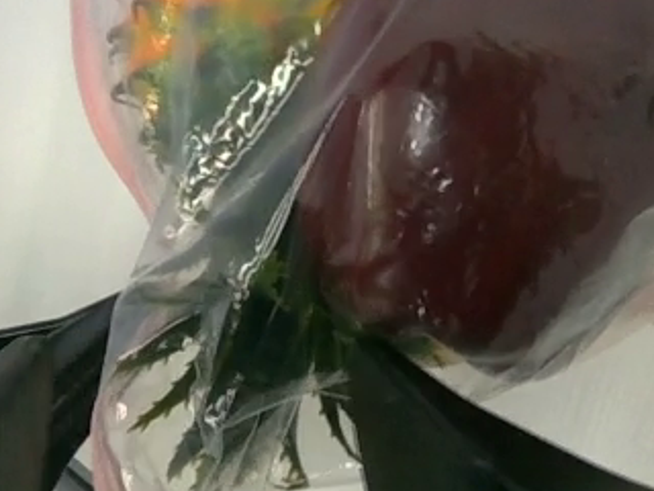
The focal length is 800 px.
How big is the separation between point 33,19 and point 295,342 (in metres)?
0.485

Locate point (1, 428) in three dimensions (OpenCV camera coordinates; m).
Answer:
(-0.046, 0.026, 0.107)

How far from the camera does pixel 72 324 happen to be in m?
0.197

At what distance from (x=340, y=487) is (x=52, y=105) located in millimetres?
324

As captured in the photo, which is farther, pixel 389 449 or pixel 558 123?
pixel 558 123

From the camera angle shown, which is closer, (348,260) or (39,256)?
(348,260)

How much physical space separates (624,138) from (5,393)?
0.124 m

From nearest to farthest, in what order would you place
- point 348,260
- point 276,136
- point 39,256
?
point 348,260, point 276,136, point 39,256

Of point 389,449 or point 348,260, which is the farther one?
point 348,260

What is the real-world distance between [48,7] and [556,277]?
48.2 cm

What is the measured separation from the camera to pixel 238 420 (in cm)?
15.0

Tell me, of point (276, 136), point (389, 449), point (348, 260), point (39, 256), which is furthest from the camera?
point (39, 256)

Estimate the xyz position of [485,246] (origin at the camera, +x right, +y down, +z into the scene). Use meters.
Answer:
(0.029, 0.000, 0.153)

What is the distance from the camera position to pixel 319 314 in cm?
14.7

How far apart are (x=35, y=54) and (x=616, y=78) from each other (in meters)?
0.474

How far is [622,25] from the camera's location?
0.544 ft

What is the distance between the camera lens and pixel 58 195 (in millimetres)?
512

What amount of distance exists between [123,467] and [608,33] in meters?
0.127

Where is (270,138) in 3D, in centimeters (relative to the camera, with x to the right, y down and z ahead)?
(-1.3, -2.3, 17.6)

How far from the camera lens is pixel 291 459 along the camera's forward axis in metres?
0.157

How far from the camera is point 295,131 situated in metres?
0.167

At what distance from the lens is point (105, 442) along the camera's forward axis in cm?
15.9

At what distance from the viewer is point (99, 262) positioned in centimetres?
48.0
